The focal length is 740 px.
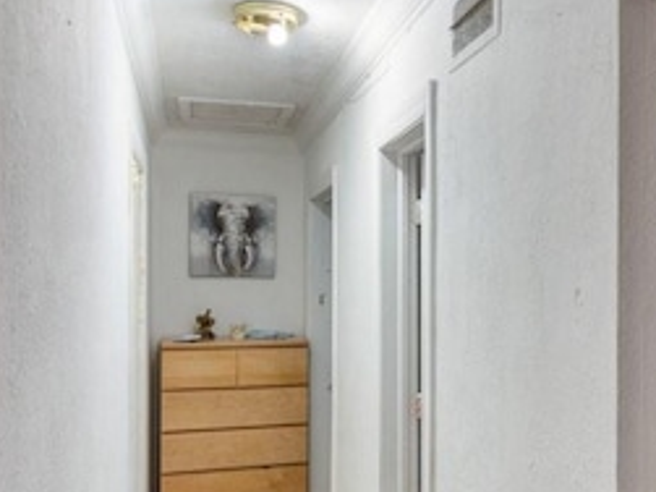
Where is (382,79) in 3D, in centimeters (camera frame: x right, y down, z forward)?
(23, -63, 287)

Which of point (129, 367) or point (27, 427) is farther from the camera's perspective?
point (129, 367)

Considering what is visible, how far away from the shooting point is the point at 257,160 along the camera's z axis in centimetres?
481

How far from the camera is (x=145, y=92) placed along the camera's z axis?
352cm

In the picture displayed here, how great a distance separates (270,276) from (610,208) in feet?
12.0

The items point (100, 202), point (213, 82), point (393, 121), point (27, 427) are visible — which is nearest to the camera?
point (27, 427)

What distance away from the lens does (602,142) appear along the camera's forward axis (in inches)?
49.8

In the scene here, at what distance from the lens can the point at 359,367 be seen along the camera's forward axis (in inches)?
124

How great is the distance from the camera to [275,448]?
4245 millimetres

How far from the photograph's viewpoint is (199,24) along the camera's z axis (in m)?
2.91

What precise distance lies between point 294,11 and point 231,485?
8.69 ft

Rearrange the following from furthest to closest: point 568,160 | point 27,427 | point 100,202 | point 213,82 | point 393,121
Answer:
point 213,82
point 393,121
point 100,202
point 568,160
point 27,427

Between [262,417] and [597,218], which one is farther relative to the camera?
[262,417]

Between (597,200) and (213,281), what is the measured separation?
3664 mm

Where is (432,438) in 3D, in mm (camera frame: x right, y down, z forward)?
(325, 583, 2167)

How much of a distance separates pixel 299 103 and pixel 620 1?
113 inches

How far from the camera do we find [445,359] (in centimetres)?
210

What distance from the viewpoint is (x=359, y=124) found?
328 cm

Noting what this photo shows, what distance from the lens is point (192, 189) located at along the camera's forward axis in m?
4.72

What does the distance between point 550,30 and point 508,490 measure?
1.02 meters

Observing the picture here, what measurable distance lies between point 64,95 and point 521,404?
1113 millimetres

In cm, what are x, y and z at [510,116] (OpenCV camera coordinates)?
(43, -29, 166)

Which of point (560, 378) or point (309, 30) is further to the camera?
point (309, 30)
